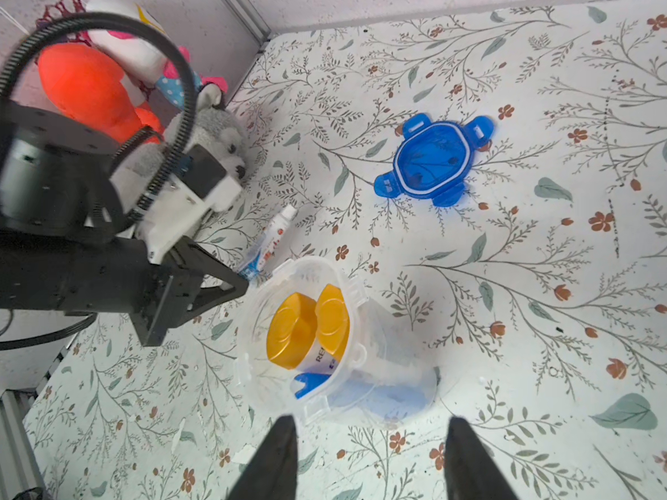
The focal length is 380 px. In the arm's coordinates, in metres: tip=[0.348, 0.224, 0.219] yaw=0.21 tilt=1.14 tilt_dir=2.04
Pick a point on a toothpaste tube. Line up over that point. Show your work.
Toothpaste tube: at (263, 248)
Where the gripper would land: (524, 484)
Error right in the image ≈ -0.255 m
Error up in the image ≈ 0.227 m
Image right, in the arm's axes = (cos(yaw), sin(yaw)) = (cos(0.21), sin(0.21)) = (0.978, 0.208)
Image up, in the arm's axes = (-sin(yaw), cos(yaw)) = (-0.208, 0.978)
Move = error right * image right + error up * image up = -0.255 * (0.978, 0.208) + 0.227 * (-0.208, 0.978) = (-0.297, 0.169) m
Goal = tip + move = (0.348, 0.224) + (-0.297, 0.169) = (0.051, 0.393) m
Distance to move = sqrt((-0.297)^2 + 0.169^2) = 0.342 m
Lined up to begin with (within 0.02 m)? 0.342 >= 0.02, so no
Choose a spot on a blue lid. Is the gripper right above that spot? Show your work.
Blue lid: at (433, 158)
Where the gripper would land: (524, 484)
Error right in the image ≈ -0.033 m
Error up in the image ≈ 0.270 m
Image right, in the arm's axes = (cos(yaw), sin(yaw)) = (cos(0.21), sin(0.21)) = (0.978, 0.208)
Image up, in the arm's axes = (-sin(yaw), cos(yaw)) = (-0.208, 0.978)
Move = error right * image right + error up * image up = -0.033 * (0.978, 0.208) + 0.270 * (-0.208, 0.978) = (-0.088, 0.257) m
Goal = tip + move = (0.348, 0.224) + (-0.088, 0.257) = (0.260, 0.481) m
Distance to move = sqrt((-0.088)^2 + 0.257^2) = 0.272 m
Lined up (within 0.02 m)? 0.272 >= 0.02, so no
